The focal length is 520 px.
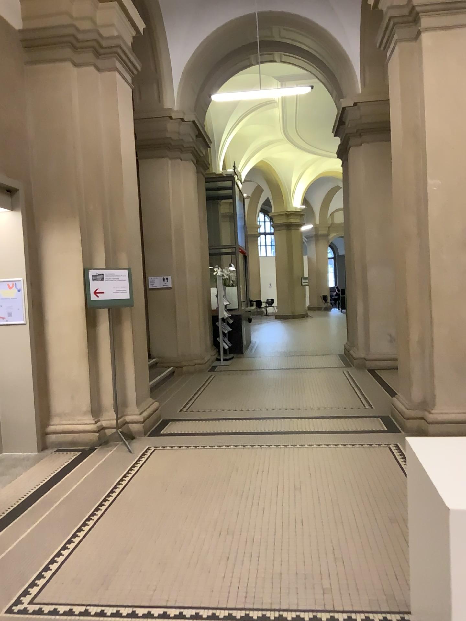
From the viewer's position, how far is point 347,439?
194 inches

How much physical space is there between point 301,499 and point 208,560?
3.25 ft

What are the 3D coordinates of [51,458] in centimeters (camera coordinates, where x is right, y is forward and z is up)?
(-174, 493, -143)

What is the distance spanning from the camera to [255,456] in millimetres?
4680

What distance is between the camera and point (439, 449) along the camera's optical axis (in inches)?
67.2

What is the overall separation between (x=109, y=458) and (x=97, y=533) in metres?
1.48

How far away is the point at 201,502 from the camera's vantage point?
12.4ft

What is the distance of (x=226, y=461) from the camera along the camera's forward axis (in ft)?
15.1

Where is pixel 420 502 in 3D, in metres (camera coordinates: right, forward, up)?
(0.58, 1.61, -0.60)

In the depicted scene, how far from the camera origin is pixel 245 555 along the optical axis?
3008mm

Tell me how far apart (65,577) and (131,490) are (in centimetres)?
119

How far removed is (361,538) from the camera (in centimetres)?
313

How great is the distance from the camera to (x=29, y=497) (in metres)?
3.97

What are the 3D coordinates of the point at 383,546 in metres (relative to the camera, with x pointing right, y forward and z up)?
(0.87, 3.03, -1.39)

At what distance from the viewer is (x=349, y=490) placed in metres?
3.84
